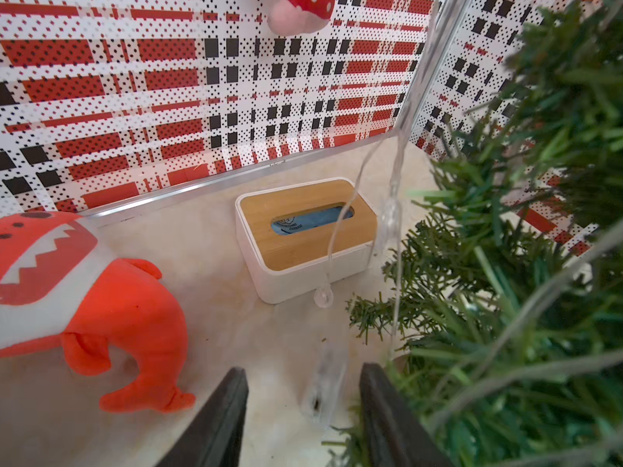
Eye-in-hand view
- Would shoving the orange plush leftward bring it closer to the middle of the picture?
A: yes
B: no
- B
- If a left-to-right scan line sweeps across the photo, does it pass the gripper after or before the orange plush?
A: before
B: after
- B
